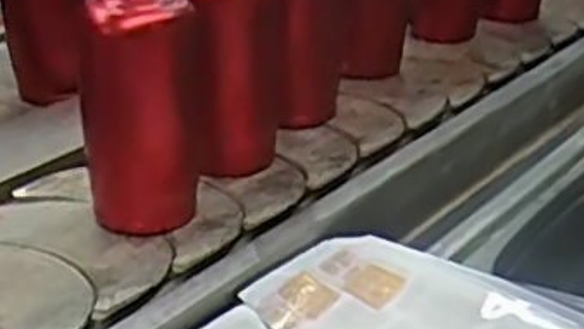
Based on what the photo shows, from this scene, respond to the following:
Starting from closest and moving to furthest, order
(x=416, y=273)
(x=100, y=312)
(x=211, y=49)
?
1. (x=100, y=312)
2. (x=416, y=273)
3. (x=211, y=49)

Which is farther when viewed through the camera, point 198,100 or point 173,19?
point 198,100

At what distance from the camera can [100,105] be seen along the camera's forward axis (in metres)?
0.718

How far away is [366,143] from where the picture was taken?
0.884 metres

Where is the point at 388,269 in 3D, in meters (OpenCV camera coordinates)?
(0.067, 0.073, 0.702)

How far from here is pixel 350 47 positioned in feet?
3.413

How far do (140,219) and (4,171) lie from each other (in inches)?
5.98

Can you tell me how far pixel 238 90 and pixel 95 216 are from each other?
0.158 meters

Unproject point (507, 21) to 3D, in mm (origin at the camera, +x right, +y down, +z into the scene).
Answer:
(261, -173, 1235)

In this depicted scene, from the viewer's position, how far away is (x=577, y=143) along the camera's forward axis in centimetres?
96.0

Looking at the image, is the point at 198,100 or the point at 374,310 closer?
the point at 374,310

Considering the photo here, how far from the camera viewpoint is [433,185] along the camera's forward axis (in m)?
0.922

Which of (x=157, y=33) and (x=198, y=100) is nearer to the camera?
(x=157, y=33)

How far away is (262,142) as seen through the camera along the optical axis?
2.832ft

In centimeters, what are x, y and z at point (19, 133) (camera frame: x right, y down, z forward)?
(-24.5, -2.8, 90.9)

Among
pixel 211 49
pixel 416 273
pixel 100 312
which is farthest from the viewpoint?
pixel 211 49

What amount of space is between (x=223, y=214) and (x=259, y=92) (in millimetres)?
129

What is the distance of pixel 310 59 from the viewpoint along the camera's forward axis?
96.4 centimetres

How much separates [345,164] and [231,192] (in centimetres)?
11.1

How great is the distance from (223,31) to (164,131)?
97mm

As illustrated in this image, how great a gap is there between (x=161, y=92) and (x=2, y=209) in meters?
0.153

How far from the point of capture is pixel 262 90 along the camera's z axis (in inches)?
33.62

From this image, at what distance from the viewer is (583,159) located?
950 mm
